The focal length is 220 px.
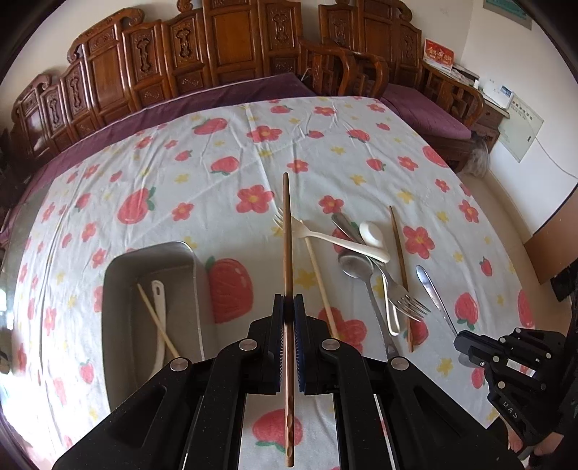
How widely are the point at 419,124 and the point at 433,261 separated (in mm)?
726

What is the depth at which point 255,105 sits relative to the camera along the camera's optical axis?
1.558 ft

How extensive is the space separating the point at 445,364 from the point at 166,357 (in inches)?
12.78

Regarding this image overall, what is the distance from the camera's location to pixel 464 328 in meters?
0.21

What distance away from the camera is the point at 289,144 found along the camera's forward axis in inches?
14.95

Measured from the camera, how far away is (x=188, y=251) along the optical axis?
0.22m

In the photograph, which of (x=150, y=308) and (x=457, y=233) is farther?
(x=457, y=233)

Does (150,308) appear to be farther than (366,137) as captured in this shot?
No

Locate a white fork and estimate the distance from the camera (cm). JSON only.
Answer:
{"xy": [335, 238], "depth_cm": 26.3}

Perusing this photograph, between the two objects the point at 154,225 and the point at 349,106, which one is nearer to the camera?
the point at 154,225

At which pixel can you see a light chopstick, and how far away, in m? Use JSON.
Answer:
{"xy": [321, 284], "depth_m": 0.244}

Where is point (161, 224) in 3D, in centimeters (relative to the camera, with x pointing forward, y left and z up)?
(28.7, 18.6, 3.1)

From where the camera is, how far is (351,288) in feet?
0.80

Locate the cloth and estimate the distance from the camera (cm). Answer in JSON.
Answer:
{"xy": [216, 162], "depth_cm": 35.4}

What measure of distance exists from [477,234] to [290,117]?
45.2 centimetres

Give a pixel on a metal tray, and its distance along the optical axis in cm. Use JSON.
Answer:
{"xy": [151, 260], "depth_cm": 22.3}

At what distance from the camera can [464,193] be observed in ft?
1.11

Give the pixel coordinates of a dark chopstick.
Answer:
[287,231]

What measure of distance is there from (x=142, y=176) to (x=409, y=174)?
1.650 ft

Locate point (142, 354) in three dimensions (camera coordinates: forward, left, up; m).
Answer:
(0.194, 0.170, -0.126)

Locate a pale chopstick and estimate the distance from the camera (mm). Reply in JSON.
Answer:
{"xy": [157, 321], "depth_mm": 209}

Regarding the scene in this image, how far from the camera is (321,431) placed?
6.45 inches

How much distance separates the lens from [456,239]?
0.28 meters
